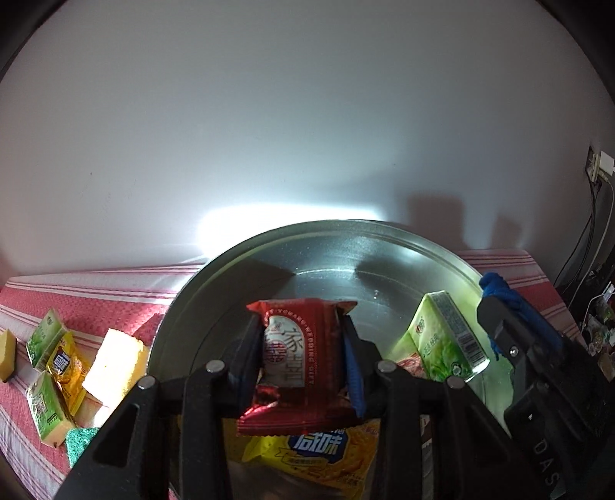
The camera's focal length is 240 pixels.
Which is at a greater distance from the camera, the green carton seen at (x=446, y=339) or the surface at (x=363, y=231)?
the surface at (x=363, y=231)
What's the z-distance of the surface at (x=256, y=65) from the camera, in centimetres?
14.2 centimeters
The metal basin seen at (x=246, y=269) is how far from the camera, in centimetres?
20.9 centimeters
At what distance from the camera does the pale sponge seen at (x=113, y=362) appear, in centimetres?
14.8 centimeters
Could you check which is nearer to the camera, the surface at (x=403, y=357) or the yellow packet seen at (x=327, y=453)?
the yellow packet seen at (x=327, y=453)
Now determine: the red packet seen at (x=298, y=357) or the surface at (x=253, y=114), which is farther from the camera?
the surface at (x=253, y=114)
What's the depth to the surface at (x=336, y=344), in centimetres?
9.6 centimeters
